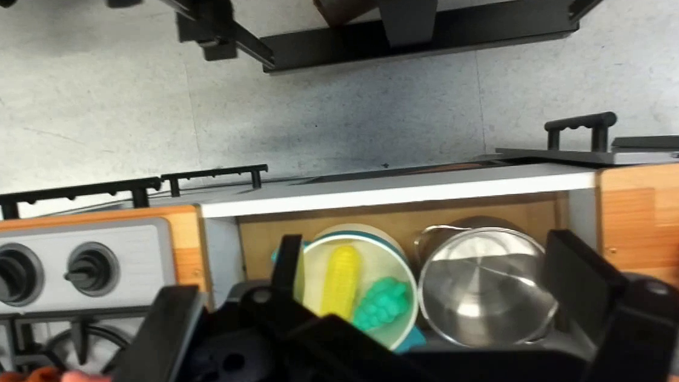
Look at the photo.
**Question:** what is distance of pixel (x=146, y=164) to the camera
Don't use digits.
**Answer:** forty inches

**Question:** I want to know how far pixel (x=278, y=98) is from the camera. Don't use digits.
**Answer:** thirty-seven inches

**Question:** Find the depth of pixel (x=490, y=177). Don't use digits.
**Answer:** fifteen inches

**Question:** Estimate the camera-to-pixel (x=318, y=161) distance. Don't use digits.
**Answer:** thirty-seven inches

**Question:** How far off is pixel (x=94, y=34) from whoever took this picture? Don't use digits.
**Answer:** thirty-nine inches

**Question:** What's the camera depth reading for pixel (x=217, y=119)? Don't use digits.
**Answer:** thirty-eight inches

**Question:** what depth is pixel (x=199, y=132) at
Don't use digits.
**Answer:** thirty-nine inches

